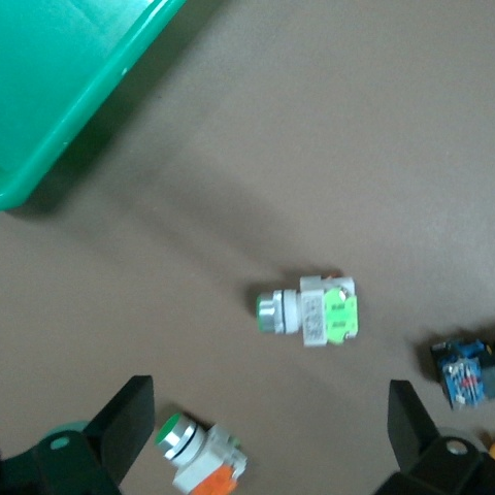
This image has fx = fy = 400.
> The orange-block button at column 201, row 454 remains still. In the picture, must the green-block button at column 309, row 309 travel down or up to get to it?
Down
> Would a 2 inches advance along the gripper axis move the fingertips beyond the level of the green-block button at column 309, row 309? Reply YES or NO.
NO
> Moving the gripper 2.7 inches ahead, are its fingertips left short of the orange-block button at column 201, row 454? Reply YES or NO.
YES
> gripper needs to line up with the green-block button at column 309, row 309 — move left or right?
Right
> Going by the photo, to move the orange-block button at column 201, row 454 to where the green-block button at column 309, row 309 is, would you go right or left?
Right
